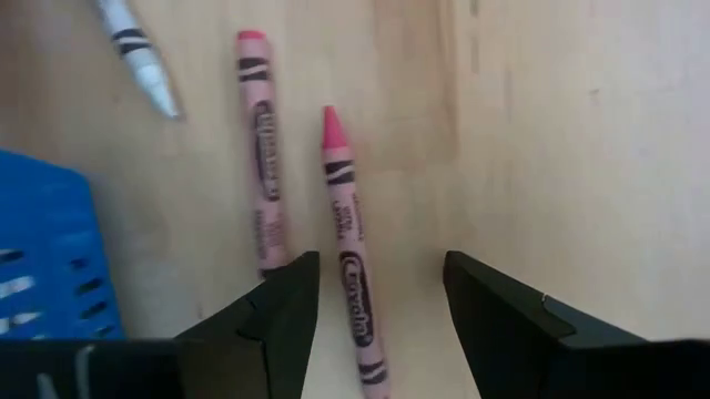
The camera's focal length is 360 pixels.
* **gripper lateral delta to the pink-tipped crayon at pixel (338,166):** left 1.4 centimetres
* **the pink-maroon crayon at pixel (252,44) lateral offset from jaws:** left 3.9 centimetres
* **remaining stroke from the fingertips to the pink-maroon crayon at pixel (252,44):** 1.6 centimetres
